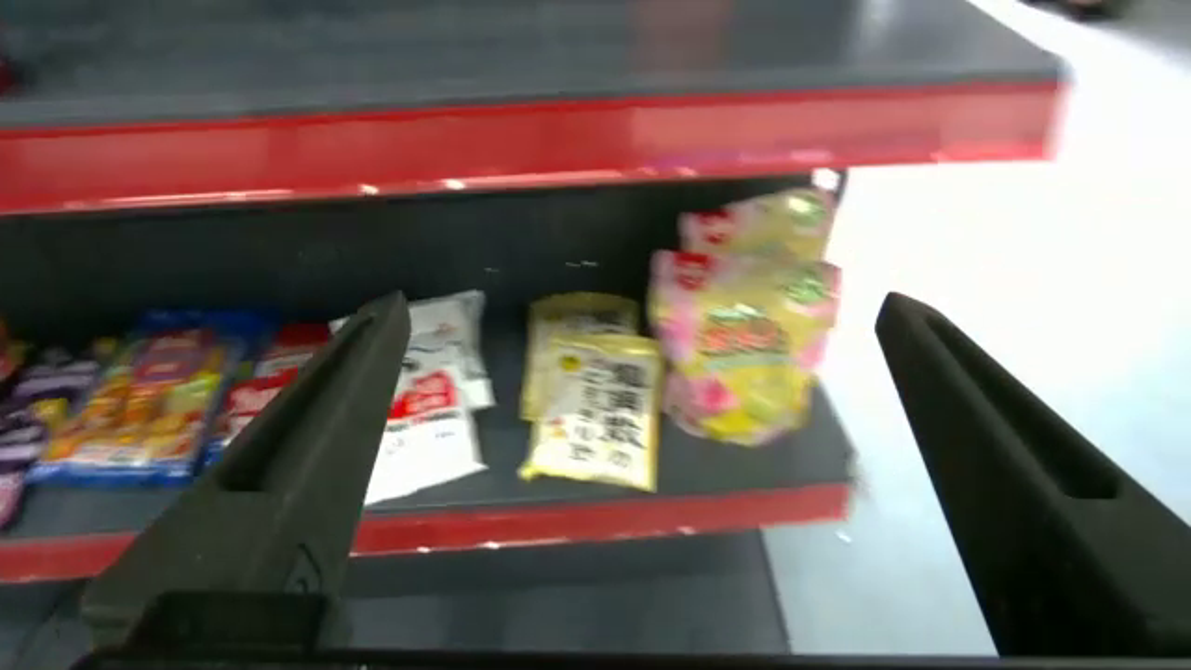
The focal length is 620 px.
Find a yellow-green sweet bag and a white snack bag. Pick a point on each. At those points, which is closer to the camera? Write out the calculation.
Yellow-green sweet bag: at (747, 319), depth ≈ 58.0 cm
White snack bag: at (438, 402), depth ≈ 65.9 cm
Compare the depths: 58.0 < 65.9
Closer to the camera: yellow-green sweet bag
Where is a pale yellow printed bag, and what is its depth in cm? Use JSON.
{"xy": [596, 389], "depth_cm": 68.6}
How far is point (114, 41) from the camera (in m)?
0.387
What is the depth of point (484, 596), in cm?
96.0
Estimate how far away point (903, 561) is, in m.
1.125
